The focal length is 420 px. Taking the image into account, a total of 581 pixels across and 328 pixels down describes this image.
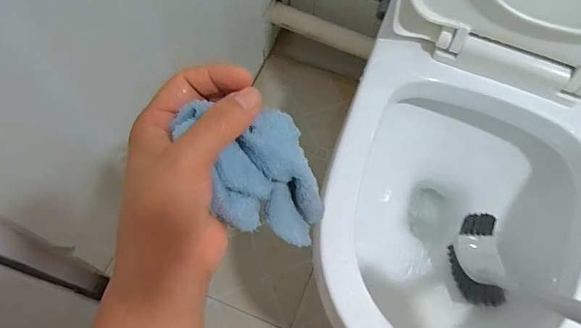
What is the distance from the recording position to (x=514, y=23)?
0.494 meters

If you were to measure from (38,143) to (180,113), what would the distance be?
0.337 meters

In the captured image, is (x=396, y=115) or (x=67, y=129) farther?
(x=396, y=115)

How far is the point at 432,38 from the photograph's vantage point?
549 mm

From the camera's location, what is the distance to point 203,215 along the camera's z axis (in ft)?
0.739

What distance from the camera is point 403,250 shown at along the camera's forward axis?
24.03 inches

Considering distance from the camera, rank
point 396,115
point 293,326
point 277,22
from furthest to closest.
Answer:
point 277,22 > point 293,326 > point 396,115

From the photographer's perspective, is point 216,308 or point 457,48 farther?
point 216,308

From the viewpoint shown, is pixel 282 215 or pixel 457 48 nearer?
pixel 282 215

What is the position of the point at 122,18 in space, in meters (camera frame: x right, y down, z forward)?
(-0.206, -0.179, 0.513)

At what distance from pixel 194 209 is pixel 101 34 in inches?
14.65

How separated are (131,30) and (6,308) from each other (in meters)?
0.358

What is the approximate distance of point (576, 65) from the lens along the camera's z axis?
0.497 m

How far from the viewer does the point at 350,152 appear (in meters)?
0.494

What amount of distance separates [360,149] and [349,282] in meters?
0.157

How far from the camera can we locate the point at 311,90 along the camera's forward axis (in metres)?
1.025

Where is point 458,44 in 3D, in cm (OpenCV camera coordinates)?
(21.5, -15.3, 53.5)

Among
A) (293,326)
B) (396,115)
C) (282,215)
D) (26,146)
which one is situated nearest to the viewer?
(282,215)

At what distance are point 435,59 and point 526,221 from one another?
27.5cm

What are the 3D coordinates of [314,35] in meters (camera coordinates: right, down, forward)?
(0.059, -0.311, 1.010)

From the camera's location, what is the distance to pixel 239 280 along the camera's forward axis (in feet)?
2.595

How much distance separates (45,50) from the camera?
0.434 m

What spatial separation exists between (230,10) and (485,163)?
51.1 cm
